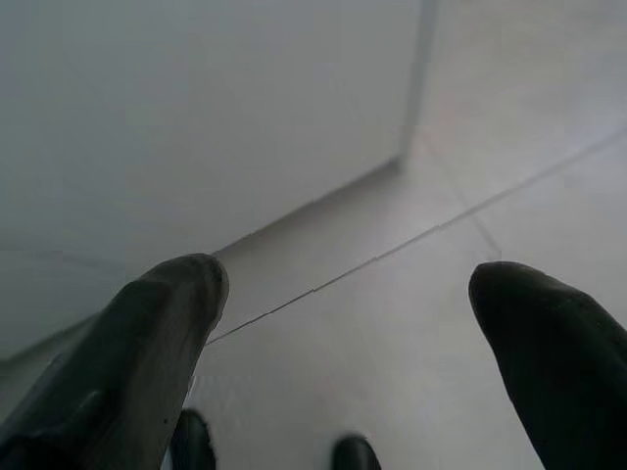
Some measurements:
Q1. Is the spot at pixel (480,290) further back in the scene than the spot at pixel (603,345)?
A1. yes

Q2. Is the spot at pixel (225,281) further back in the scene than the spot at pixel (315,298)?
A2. no

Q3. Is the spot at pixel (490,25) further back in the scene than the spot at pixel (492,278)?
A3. yes

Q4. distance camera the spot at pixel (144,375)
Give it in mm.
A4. 62

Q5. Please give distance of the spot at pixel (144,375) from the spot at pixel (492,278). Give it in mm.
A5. 76

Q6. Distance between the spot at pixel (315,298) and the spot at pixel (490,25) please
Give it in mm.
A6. 702

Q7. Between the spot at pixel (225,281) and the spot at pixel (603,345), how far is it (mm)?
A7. 83

